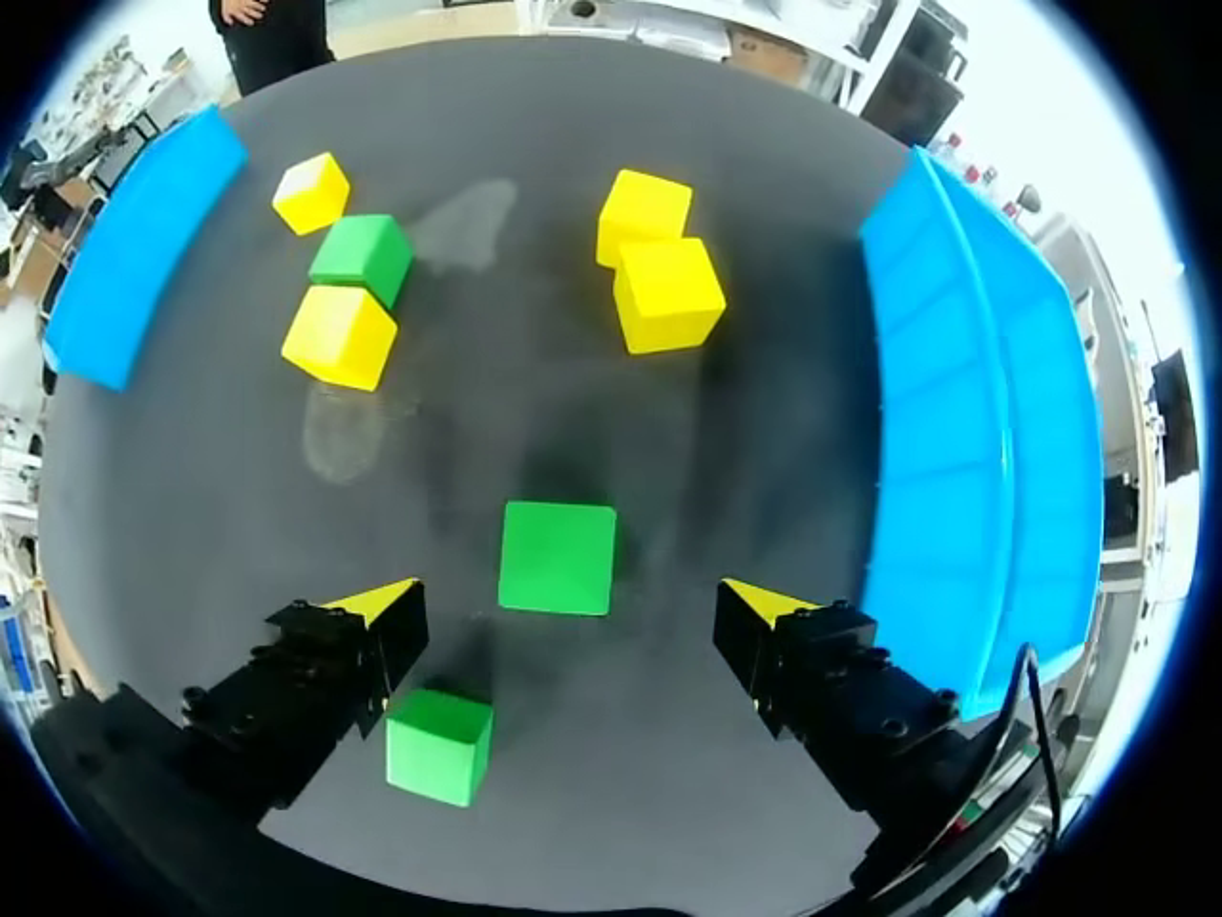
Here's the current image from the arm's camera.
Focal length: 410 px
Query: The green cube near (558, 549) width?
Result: roughly 2.8 centimeters
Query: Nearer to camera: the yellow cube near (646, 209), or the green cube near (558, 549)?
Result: The green cube, it seems.
